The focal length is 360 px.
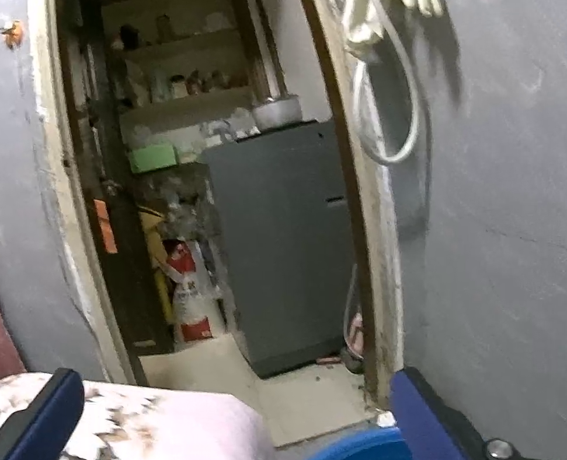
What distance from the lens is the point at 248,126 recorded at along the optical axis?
2.075 meters

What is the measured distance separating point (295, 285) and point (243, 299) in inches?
7.27

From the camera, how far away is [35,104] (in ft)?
2.104

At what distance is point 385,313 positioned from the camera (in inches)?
36.41

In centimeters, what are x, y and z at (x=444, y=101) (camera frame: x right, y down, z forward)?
(35.5, -28.6, 69.3)

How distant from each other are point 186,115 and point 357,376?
1.670 m

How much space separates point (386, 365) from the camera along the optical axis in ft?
3.113

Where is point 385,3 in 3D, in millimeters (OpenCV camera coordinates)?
(238, -498, 650)

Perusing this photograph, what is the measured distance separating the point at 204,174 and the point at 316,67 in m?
0.645

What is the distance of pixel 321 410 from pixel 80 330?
76.4cm

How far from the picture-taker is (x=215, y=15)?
1.894 meters

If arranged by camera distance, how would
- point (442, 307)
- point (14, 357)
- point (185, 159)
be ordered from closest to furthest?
point (14, 357)
point (442, 307)
point (185, 159)

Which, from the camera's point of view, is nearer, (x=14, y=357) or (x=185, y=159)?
(x=14, y=357)

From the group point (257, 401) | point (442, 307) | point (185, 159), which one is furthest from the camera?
point (185, 159)

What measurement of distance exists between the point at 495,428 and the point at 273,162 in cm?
100.9

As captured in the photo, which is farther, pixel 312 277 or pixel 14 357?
pixel 312 277

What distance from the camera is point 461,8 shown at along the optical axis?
0.535 metres

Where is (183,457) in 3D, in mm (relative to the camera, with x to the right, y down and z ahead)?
(-94, 225, 293)

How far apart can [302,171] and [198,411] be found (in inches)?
37.00

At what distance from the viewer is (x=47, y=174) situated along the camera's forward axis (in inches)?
26.34

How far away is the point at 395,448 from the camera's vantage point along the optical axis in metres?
0.376

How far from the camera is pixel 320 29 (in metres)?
0.855

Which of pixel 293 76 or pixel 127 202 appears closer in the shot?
pixel 127 202
